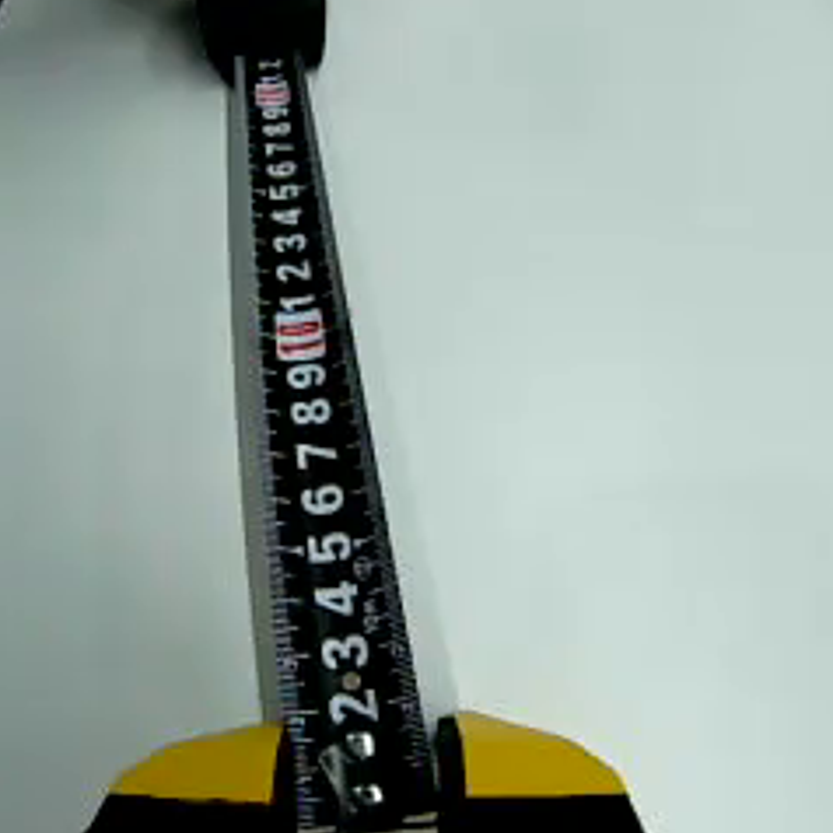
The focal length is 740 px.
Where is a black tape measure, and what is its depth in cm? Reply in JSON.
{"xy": [355, 726], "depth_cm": 11.5}
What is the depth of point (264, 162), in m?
0.209
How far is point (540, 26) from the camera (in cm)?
26.1
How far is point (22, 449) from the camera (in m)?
0.164
